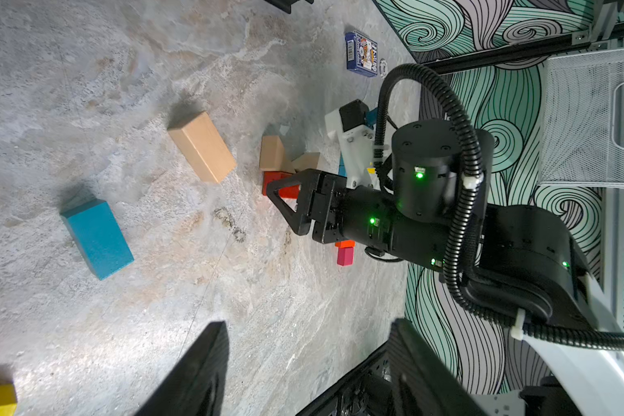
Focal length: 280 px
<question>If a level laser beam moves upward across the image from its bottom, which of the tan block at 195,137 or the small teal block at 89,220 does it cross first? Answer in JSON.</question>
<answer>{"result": "the small teal block"}</answer>
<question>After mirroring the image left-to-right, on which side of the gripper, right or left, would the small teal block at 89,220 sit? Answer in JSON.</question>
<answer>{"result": "right"}</answer>
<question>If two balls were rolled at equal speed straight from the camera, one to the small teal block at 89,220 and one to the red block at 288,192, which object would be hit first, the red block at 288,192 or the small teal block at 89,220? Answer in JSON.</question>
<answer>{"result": "the small teal block"}</answer>
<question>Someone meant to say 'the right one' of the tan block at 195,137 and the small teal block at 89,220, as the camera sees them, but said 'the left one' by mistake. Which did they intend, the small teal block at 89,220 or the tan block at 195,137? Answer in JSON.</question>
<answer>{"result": "the tan block"}</answer>
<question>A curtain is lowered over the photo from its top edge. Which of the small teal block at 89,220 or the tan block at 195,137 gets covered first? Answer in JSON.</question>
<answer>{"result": "the tan block"}</answer>
